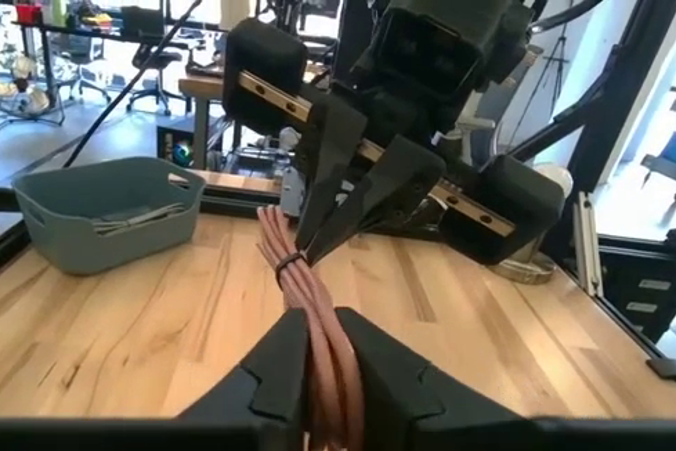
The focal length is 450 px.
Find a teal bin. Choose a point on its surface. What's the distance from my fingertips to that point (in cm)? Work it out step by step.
Where the fingertips would meet: at (322, 331), depth ≈ 11.0 cm
Teal bin: at (107, 209), depth ≈ 62.3 cm
Ahead = object depth - fingertip depth = 62.3 - 11.0 = 51.3 cm
Right of the fingertips ≈ -25.2 cm
Down from the fingertips ≈ -8.0 cm
Distance = √(ahead² + right² + down²) = √(51.3² + (-25.2)² + (-8.0)²) = 57.7 cm
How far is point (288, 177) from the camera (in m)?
0.754
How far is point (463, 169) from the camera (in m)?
0.228
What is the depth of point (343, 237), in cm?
21.4
